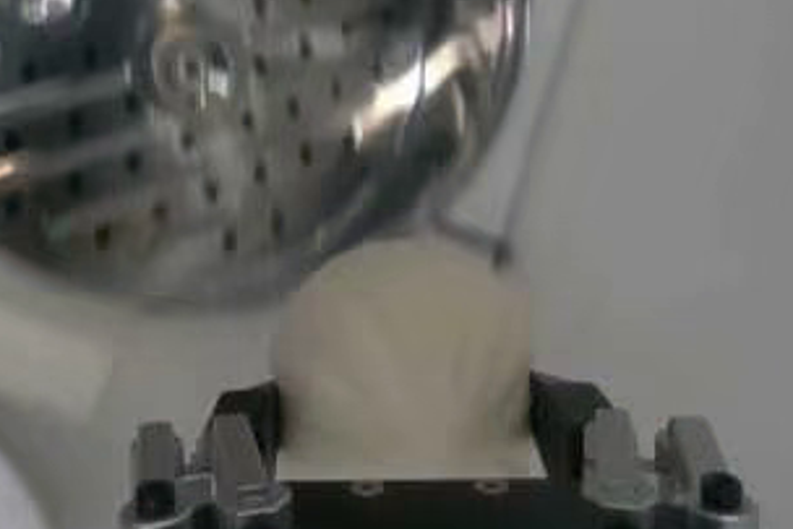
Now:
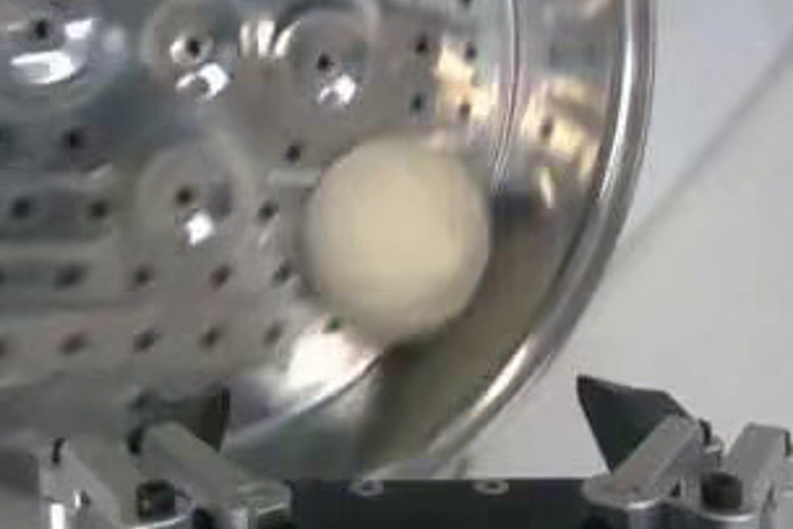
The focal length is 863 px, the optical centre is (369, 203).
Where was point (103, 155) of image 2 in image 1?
[115, 57]
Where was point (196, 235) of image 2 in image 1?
[214, 95]
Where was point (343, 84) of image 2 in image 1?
out of view
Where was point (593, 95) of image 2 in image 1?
out of view
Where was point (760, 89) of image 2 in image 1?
out of view
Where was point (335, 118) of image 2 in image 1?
out of view
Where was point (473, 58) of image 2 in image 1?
out of view
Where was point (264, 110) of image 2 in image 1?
out of view
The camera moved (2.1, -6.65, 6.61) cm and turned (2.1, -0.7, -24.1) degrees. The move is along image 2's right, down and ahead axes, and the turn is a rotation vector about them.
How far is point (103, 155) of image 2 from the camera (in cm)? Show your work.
In image 1: (115, 57)
Lens distortion: small
With the camera's turn undone = (115, 57) rotated by (-2.1, 0.7, 24.1) degrees = (202, 1)
Parallax in y = 1 - 155 = -154 px
Pixels from centre = 1 - 203 = -202 px
Depth = (focal length * move down - pixels from centre * move ahead) / parallax = (863 * (-6.65) - (-202) * 6.61) / (-154) = (-5738.95 - (-1335.22)) / (-154) = -4403.73 / (-154) = 28.6 cm
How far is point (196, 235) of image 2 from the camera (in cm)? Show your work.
In image 1: (214, 95)
Lens distortion: small
With the camera's turn undone = (214, 95) rotated by (-2.1, 0.7, 24.1) degrees = (276, 75)
Parallax in y = 75 - 235 = -160 px
Pixels from centre = 75 - 203 = -128 px
Depth = (focal length * move down - pixels from centre * move ahead) / parallax = (863 * (-6.65) - (-128) * 6.61) / (-160) = (-5738.95 - (-846.08)) / (-160) = -4892.87 / (-160) = 30.6 cm
